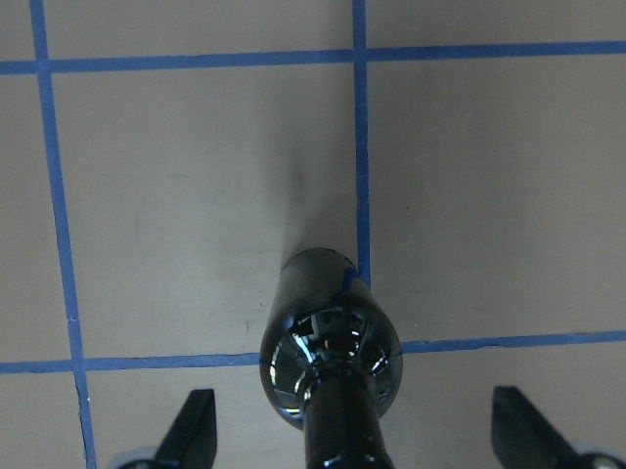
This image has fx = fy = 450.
Compute the depth of the spot at column 28, row 119 in camera coordinates. I need it in millimeters. Format: JSON

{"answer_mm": 343}

What's the depth to the spot at column 123, row 207, in millimeters? Format: JSON

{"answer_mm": 356}

Work out how far the spot at column 501, row 277 is from the camera's viewpoint. I need it in millimeters. Format: JSON

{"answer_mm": 378}

What's the depth to the spot at column 176, row 178, in millimeters? Format: JSON

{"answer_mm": 354}

Is the spot at column 484, row 208 nearer than 600 mm to the camera or not? Format: JSON

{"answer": true}

Work out how far the spot at column 573, row 343 is from the camera's viewpoint. I need it in millimeters. Format: JSON

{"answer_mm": 390}

Let me know whether the spot at column 407, row 448 is farther from the camera than 900 mm. Format: JSON

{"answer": false}

